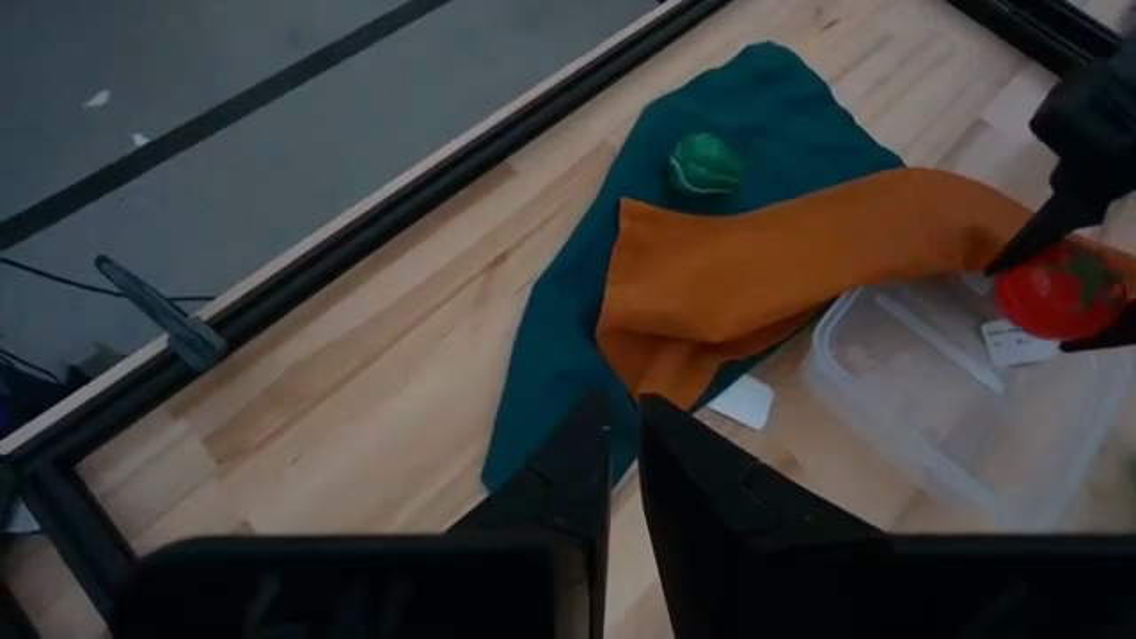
1. From the viewpoint of someone facing the lens, which side is the red tomato at (1062,293) on when compared to the bright green toy fruit at (703,160), left or right?
Left.
2. Panning which way, right or left, would carry the teal cloth at (758,100) out of view before it ever reaches the centre?
Left.
3. After rotating the photo 90 degrees clockwise, is the bright green toy fruit at (703,160) lower or higher than the red tomato at (1062,293)?
Higher.
4. Suppose the image is mirrored top-to-bottom; is the bright green toy fruit at (703,160) then positioned lower in it than the red tomato at (1062,293)?
Yes.
